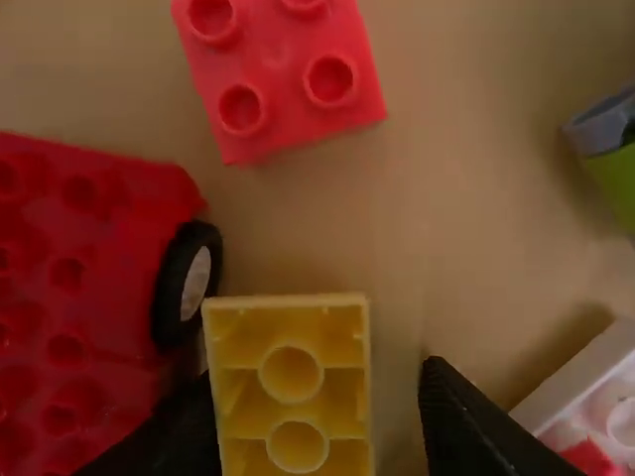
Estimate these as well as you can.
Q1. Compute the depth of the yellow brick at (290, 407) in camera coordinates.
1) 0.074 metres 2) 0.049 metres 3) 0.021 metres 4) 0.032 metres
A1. 1

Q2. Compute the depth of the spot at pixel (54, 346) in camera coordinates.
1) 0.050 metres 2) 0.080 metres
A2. 2

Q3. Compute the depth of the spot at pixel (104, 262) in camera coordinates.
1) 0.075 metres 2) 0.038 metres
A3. 1

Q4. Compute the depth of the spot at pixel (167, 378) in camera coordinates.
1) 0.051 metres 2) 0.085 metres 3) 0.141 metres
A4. 2

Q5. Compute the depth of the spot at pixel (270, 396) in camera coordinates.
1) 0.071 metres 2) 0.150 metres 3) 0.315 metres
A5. 1

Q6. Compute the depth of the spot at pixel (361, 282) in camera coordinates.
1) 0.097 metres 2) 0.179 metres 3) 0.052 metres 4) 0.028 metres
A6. 1

